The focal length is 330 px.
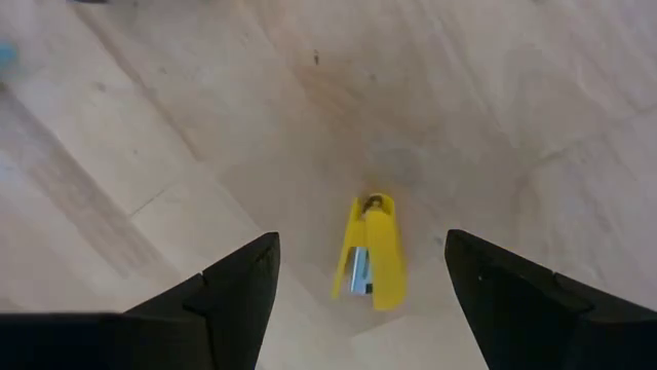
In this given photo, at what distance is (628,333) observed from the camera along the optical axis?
0.05 metres

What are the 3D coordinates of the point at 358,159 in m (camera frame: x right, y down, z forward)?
(0.010, -0.009, 0.116)

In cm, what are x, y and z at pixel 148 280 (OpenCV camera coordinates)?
(-8.3, 4.2, 15.0)

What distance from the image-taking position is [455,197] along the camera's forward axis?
0.12 meters

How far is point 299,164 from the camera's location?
0.12 metres

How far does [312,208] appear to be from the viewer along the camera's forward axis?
4.95 inches

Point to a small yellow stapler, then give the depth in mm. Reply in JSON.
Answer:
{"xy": [372, 252], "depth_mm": 110}

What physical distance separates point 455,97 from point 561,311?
2.68 inches

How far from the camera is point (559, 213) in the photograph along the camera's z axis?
113 millimetres

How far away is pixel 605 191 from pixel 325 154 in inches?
3.68

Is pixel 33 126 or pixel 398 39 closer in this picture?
pixel 398 39

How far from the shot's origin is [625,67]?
9.5 centimetres

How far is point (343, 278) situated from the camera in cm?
13.1

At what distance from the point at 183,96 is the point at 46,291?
0.422 feet

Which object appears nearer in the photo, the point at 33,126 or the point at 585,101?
the point at 585,101

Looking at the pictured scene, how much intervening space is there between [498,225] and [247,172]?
0.305 ft

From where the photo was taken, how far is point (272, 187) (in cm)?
12.5
